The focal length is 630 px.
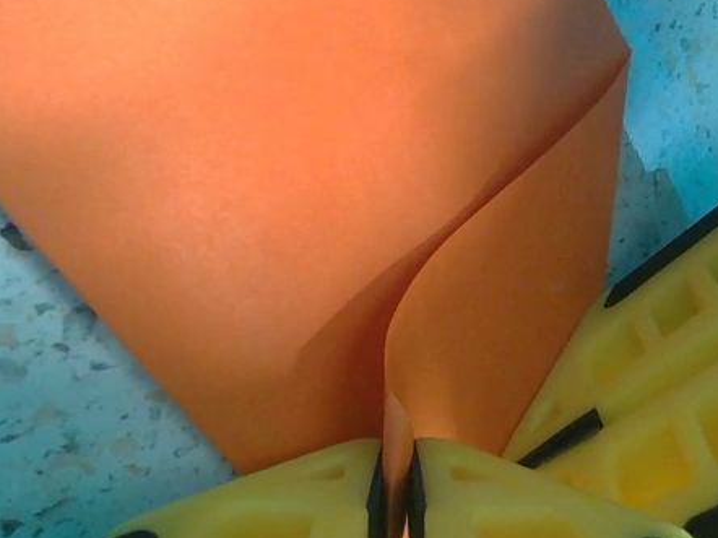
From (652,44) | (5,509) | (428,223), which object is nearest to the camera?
(5,509)

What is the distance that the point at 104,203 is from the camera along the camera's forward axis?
0.07 metres

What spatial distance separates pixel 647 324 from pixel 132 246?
7.6 cm

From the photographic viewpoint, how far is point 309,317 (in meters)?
0.09

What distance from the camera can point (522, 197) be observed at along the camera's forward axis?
0.10 m

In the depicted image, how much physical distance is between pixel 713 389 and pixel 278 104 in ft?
0.22

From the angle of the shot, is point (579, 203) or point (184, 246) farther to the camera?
point (579, 203)

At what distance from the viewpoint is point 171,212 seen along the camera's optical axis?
0.257 ft

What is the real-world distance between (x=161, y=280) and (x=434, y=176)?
0.138 feet

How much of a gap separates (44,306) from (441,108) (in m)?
0.06

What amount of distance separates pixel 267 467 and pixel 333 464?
12 mm

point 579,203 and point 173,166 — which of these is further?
point 579,203

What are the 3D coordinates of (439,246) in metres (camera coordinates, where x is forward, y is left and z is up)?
(0.096, -0.012, 0.003)

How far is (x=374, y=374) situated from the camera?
93 millimetres

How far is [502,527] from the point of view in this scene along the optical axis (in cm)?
7.1

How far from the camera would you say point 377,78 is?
0.09 m

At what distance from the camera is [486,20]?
3.84 inches

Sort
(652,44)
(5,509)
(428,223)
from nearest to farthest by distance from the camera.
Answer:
1. (5,509)
2. (428,223)
3. (652,44)

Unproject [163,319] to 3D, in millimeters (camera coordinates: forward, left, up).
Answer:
(79, 24, -6)

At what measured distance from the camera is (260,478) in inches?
3.03

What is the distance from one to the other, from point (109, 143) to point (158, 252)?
14 mm

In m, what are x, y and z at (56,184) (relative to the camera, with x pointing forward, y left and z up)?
(0.073, 0.034, 0.010)
